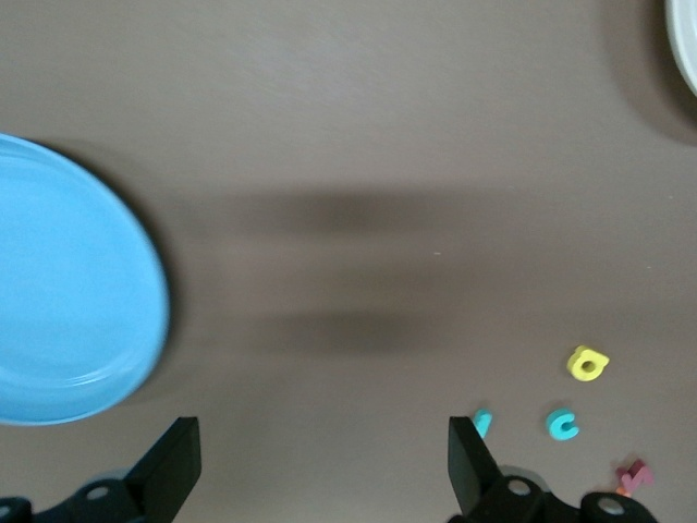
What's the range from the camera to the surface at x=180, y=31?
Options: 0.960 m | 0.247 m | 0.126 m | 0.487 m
0.247 m

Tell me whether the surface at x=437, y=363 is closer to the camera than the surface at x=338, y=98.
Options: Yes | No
No

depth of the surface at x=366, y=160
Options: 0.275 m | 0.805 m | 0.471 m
0.275 m

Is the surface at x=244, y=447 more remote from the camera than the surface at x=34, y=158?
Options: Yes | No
Yes

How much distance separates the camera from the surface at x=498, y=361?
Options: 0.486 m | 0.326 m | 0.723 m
0.326 m

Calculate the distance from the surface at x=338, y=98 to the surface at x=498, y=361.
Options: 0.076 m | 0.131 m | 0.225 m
0.225 m

